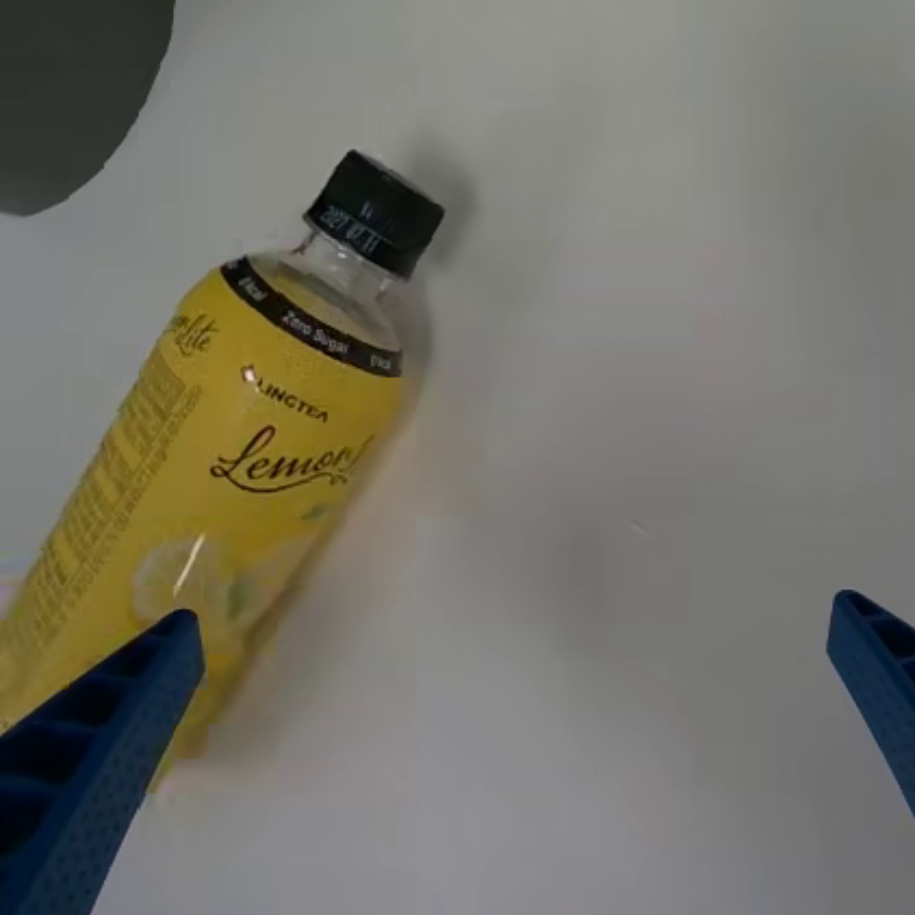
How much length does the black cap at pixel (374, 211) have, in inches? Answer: Probably 1.1 inches.
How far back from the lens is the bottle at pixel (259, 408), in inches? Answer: Estimated at 8.0 inches.
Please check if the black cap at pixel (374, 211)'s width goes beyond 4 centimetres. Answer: no
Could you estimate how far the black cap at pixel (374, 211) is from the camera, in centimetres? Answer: 21.3 centimetres, roughly.
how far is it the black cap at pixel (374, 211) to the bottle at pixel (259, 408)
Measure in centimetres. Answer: About 5.6 centimetres apart.
